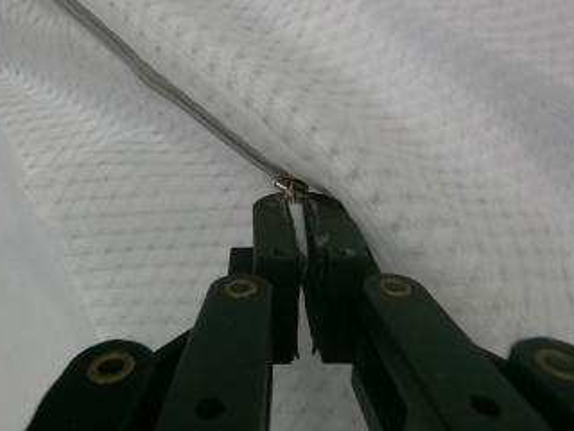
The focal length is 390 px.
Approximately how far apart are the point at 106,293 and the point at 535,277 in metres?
0.124

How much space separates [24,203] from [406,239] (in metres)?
0.154

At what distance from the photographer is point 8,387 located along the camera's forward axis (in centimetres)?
13.8

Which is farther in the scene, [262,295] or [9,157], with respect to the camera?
[9,157]

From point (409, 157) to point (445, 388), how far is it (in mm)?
74

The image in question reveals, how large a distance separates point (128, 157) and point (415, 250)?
0.351ft

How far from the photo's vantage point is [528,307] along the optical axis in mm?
97

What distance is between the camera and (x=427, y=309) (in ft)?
0.214

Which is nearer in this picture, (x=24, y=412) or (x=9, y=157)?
(x=24, y=412)

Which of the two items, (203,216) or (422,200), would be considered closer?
(422,200)

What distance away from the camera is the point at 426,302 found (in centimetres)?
6.7

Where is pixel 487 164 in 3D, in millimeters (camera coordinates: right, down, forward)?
(57, -15, 114)

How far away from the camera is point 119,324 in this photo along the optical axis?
0.389 ft

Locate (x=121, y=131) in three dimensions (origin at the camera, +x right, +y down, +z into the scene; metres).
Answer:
(-0.064, -0.032, 0.148)

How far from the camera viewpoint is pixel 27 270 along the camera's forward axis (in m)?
0.150

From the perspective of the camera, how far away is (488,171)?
0.113 metres

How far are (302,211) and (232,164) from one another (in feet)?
0.136

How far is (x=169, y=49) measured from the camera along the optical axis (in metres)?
0.108

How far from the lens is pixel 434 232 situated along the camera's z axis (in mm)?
98

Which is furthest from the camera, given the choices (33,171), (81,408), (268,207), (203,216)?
(33,171)

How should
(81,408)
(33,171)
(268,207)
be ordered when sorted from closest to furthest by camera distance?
(81,408) → (268,207) → (33,171)

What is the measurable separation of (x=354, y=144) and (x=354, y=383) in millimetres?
57

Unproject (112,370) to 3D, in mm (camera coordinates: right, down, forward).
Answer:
(-26, 23, 56)
